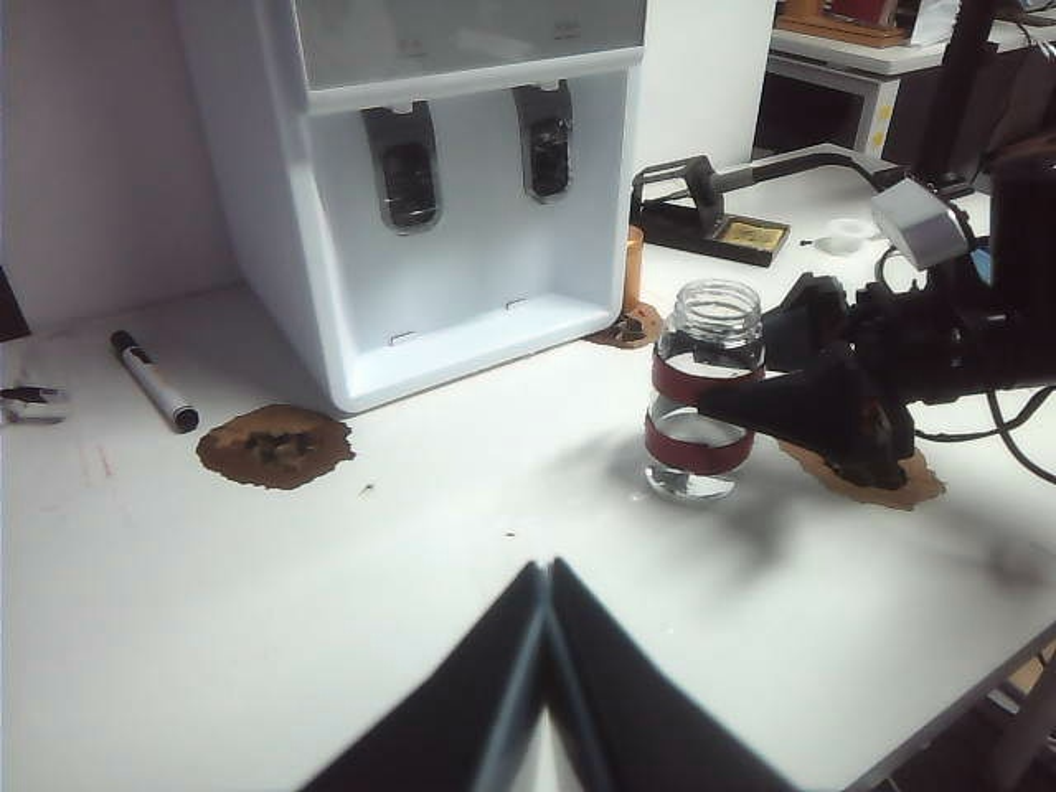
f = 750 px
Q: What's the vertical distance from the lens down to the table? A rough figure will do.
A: The camera is at 33 centimeters.
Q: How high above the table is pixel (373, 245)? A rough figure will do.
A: It's 11 centimeters up.
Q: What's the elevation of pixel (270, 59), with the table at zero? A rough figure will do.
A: Its height is 24 centimeters.
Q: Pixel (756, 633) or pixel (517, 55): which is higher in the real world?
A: Pixel (517, 55) is higher.
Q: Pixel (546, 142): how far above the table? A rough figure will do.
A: Its height is 17 centimeters.
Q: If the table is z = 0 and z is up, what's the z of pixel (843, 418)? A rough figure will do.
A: It's 10 centimeters up.
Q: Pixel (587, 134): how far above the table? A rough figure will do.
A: It's 16 centimeters up.
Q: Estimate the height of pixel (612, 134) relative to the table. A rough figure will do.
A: Its height is 16 centimeters.
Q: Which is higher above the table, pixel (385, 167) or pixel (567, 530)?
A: It's pixel (385, 167).
